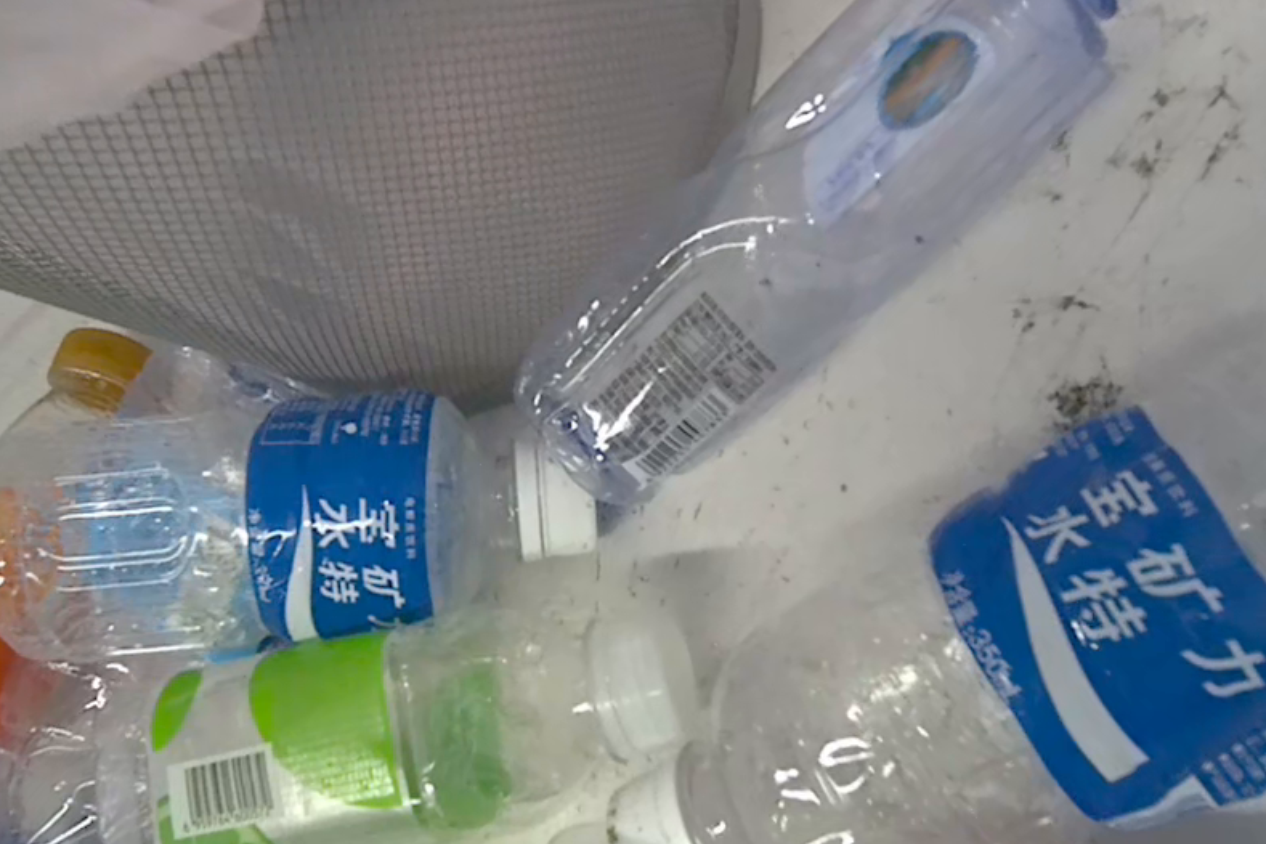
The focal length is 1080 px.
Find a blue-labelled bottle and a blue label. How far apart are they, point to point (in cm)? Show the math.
Blue-labelled bottle: at (953, 69), depth ≈ 24.6 cm
Blue label: at (1146, 658), depth ≈ 18.0 cm
Offset in the image plane ≈ 11.0 cm
Depth offset = 24.6 − 18.0 = 6.6 cm
Straight-line distance = √(offset in the image plane² + depth offset²) = √(11.0² + 6.6²) = 12.8 cm
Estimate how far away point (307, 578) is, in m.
0.28
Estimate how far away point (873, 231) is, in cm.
25.7
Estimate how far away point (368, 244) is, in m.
0.25
